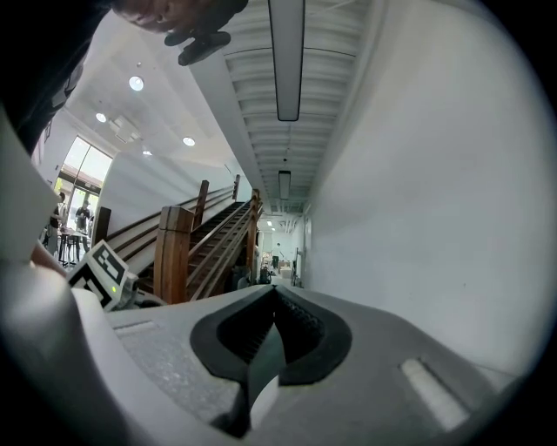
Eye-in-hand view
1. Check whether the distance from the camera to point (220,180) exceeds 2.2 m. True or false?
True.
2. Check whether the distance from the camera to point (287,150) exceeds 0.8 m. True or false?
True.
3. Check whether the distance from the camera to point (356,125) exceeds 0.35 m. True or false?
True.
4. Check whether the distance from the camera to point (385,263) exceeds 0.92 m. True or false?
False.
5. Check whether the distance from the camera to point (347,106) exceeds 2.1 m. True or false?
False.
